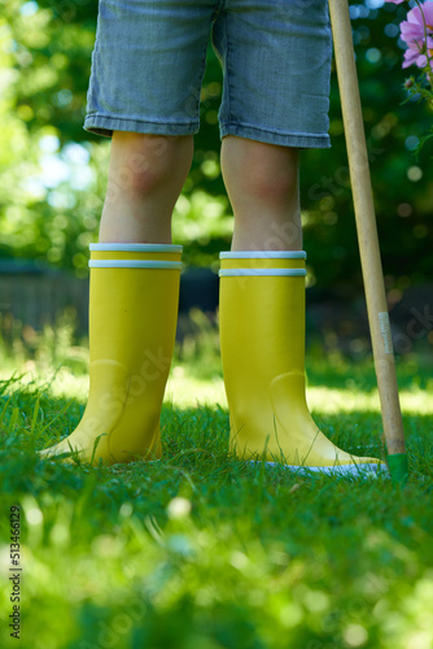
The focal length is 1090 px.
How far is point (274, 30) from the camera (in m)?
1.167
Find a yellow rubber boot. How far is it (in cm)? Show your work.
Position in the image: (271, 365)
Edge pixels: (243, 253), (297, 469)
Span in pixels = √((297 - 243)² + (469 - 253)²) = 223 px
Real span ≈ 24.5 cm
Depth = focal length × real span / span in pixels = 1090 × 24.5 / 223 = 119.8 cm
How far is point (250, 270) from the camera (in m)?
1.199
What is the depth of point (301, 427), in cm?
118.1
